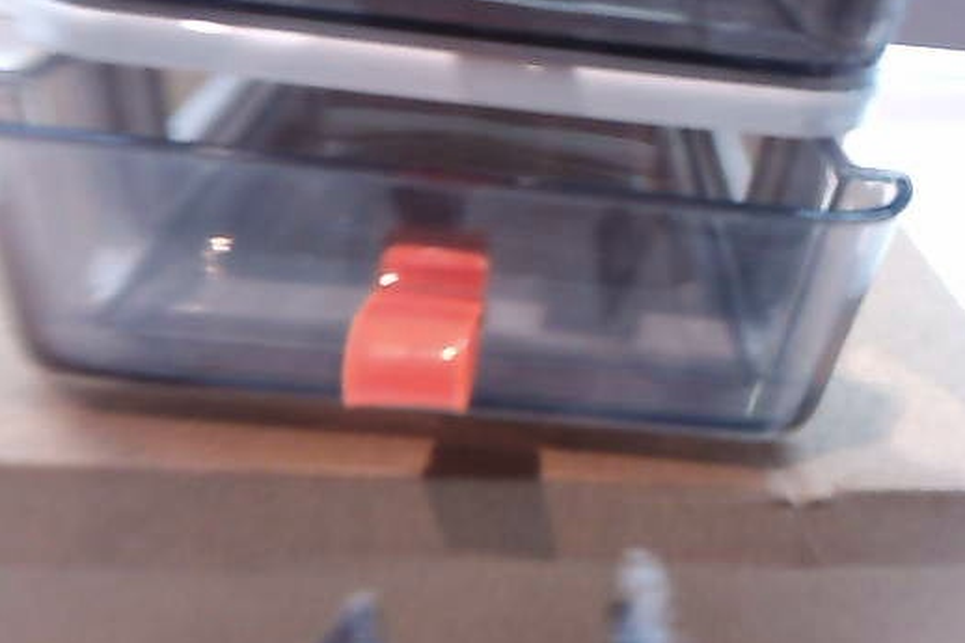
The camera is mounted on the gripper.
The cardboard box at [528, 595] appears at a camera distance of 5.9 inches.
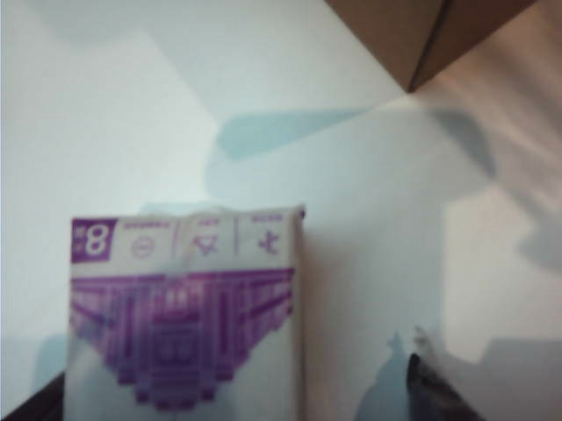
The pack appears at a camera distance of 3.1 inches.
